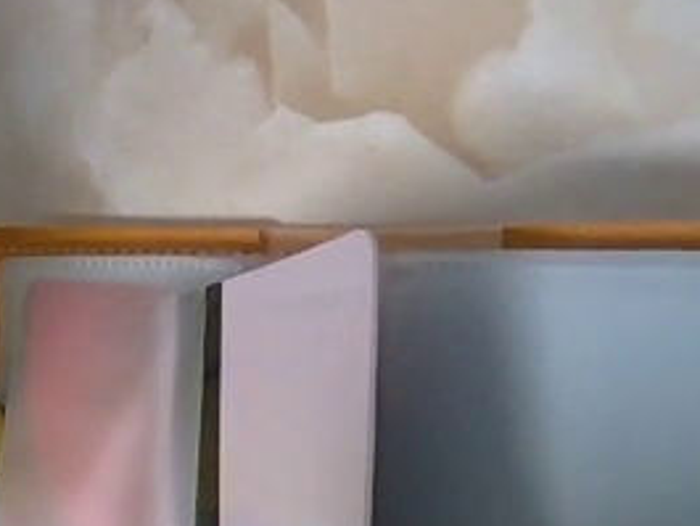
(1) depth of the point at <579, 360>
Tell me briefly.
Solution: Roughly 0.100 meters from the viewpoint.
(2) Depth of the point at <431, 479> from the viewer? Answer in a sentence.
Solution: It's 0.109 meters away.
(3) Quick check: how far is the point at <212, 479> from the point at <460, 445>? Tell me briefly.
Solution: About 0.035 meters, straight-line.
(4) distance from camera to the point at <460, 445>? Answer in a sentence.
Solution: It's about 0.107 meters away.
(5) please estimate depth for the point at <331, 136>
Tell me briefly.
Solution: Maybe 0.136 meters.
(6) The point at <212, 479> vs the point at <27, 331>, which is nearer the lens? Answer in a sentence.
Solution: The nearer one is the point at <212, 479>.
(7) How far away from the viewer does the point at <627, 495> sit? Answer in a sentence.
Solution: Its depth is about 0.095 meters.
